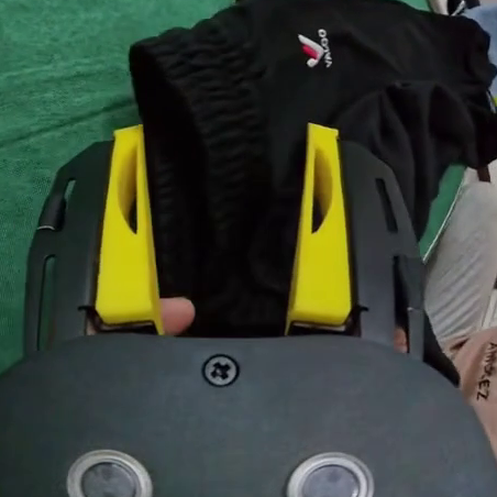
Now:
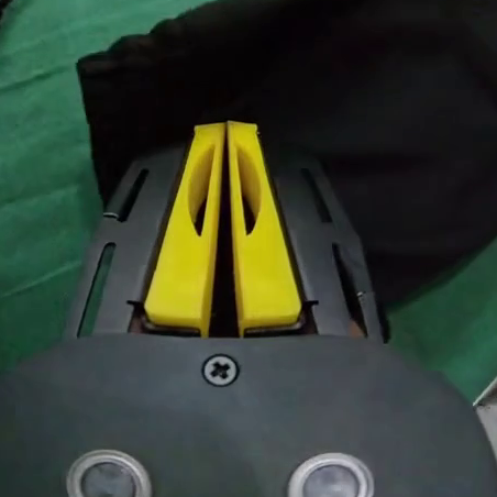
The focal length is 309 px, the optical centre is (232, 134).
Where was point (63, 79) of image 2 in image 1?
out of view
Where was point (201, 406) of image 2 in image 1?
on the gripper
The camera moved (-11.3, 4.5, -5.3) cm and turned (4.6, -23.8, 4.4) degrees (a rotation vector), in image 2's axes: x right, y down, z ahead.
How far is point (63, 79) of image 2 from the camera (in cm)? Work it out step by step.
Same point in image 1: out of view, so can't triangulate
Depth ≈ 21.8 cm
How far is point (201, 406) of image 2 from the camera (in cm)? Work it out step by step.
Same point in image 1: it moves with the camera, so can't triangulate
Depth ≈ 4.0 cm
